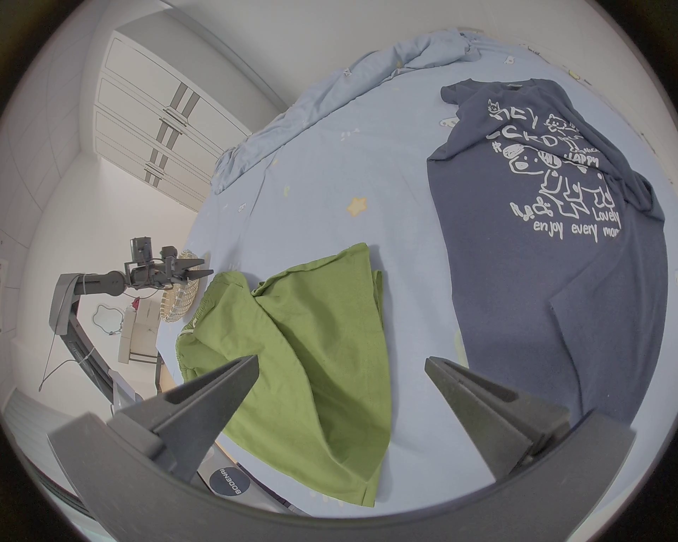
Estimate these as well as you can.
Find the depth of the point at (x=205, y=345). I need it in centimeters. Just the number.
29.6
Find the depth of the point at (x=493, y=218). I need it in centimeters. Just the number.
15.0
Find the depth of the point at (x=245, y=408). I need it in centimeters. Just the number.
21.7
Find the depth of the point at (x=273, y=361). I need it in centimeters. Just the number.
22.7
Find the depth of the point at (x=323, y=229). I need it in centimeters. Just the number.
27.8
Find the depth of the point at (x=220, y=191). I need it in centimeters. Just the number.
84.7
